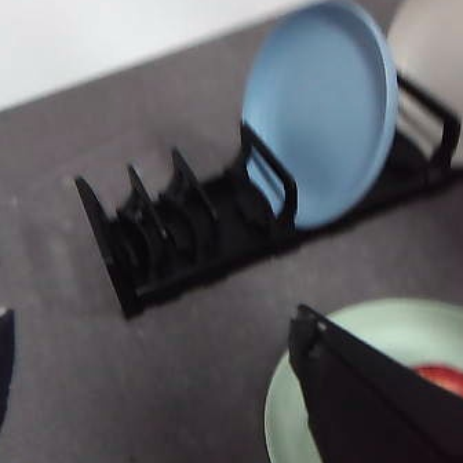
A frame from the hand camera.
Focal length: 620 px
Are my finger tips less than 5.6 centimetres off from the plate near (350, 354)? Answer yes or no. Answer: yes
